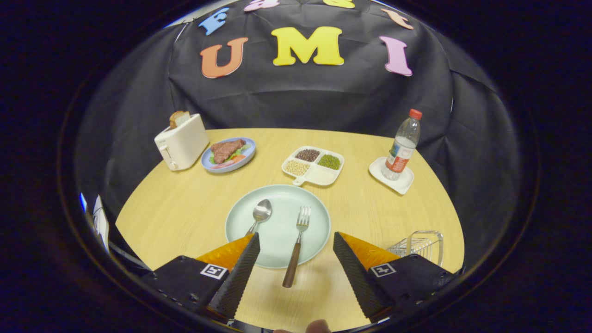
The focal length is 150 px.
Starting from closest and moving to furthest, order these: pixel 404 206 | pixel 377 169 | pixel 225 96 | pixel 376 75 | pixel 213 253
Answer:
pixel 213 253, pixel 404 206, pixel 377 169, pixel 376 75, pixel 225 96

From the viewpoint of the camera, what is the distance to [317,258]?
21.6 cm

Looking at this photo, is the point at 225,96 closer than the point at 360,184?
No

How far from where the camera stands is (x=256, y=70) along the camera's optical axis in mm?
556

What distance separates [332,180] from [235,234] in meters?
0.27

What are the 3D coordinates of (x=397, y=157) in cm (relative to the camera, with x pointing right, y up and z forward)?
(25.8, 3.7, 33.2)

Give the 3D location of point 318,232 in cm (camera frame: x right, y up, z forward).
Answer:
(3.4, -13.4, 25.6)

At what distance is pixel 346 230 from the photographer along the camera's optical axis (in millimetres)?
265

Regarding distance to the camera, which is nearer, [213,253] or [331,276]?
[213,253]

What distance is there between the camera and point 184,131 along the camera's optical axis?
36.4 centimetres

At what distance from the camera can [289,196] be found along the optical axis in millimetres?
334

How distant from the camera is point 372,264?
0.238 ft

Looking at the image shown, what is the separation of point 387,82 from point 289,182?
0.72 m

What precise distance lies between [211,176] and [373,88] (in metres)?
0.81

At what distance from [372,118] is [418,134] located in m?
0.46

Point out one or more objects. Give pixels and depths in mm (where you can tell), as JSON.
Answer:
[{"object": "metal spoon", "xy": [261, 212], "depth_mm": 292}, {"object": "wire cutlery holder", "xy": [418, 244]}, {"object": "fork", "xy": [298, 240], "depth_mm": 241}, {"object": "water bottle", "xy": [403, 145]}, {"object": "pale green plate", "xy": [277, 203], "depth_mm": 320}]

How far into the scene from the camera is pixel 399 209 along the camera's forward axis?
11.66 inches

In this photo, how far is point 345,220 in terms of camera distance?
28.5 cm
